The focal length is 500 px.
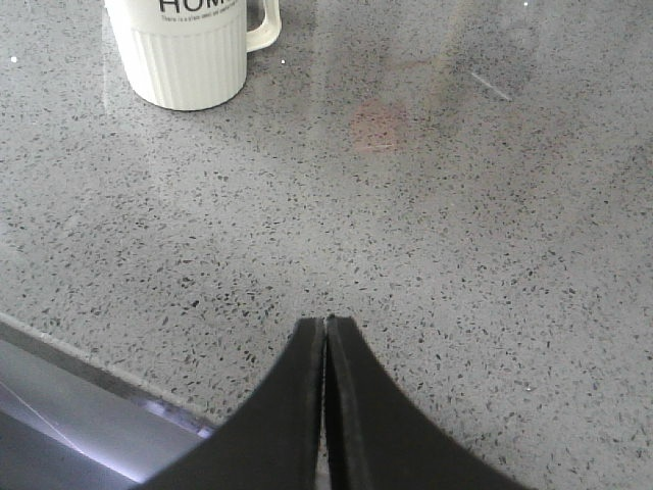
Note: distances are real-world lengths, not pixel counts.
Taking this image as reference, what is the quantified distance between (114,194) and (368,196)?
13.7 cm

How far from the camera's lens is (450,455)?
0.064 m

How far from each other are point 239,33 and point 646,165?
26.9 cm

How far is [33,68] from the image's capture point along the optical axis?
316mm

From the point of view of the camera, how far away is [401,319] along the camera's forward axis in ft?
0.777

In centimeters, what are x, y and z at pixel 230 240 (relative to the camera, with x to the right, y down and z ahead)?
(-4.7, 0.4, 25.5)

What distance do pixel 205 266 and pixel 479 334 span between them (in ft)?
0.440

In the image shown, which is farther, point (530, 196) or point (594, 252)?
point (530, 196)

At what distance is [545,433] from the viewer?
211 mm

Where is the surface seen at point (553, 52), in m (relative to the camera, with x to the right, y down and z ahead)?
(0.179, -0.140, 0.393)

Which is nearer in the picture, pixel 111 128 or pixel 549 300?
pixel 549 300

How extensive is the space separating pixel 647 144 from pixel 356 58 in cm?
20.5

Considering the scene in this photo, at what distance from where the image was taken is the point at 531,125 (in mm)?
339

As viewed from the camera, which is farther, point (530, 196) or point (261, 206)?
point (530, 196)

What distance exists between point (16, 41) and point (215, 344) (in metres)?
0.258

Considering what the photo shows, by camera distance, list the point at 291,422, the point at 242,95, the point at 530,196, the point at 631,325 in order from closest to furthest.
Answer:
the point at 291,422 → the point at 631,325 → the point at 530,196 → the point at 242,95

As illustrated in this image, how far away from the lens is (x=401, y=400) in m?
0.079

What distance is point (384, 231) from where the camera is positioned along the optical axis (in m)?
0.269

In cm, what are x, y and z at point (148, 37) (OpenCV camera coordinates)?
(-9.3, -10.4, 27.0)

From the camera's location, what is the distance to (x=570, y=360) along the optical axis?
233 millimetres

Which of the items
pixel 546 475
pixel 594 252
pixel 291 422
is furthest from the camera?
pixel 594 252

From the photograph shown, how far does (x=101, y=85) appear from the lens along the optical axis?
1.031 feet

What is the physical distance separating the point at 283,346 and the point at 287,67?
0.672ft
